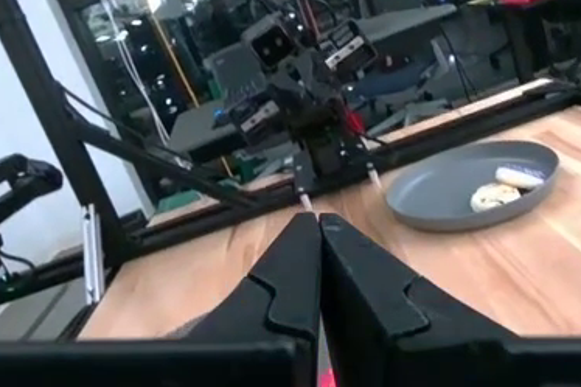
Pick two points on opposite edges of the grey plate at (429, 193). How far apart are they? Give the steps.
Physical span ≈ 18.6 cm
Edges: (391, 207), (556, 166)
Span in pixels = √((556 − 391)² + (207 − 166)²) = 170 px
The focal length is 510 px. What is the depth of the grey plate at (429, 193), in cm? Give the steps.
Distance from the camera = focal length × physical span / span in pixels = 510 × 18.6 / 170 = 55.8 cm
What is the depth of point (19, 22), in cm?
72.0
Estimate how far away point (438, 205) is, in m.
0.576
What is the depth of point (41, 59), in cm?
73.6
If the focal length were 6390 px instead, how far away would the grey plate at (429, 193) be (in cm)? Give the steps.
Distance from the camera = focal length × physical span / span in pixels = 6390 × 18.6 / 170 = 699.1 cm
